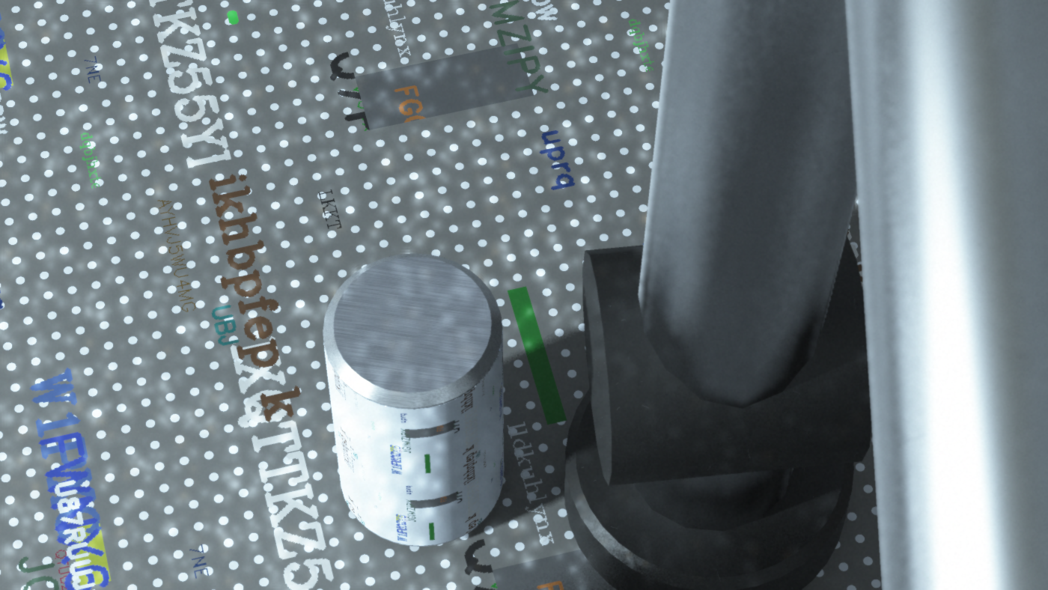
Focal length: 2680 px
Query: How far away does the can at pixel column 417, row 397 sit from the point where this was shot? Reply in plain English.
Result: Looks like 0.97 m.
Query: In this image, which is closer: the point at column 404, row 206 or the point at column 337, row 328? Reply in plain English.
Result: The point at column 337, row 328 is closer.
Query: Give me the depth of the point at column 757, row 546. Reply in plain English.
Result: Around 1.03 m.
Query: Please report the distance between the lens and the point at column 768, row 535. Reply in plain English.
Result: It's 1.04 m away.
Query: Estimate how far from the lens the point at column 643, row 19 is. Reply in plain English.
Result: I'd estimate 1.21 m.
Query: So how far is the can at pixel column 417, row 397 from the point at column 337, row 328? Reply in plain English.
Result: I get 0.04 m.
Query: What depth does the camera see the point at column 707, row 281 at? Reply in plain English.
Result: That's 0.87 m.
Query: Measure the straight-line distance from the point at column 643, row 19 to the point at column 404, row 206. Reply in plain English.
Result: My estimate is 0.15 m.
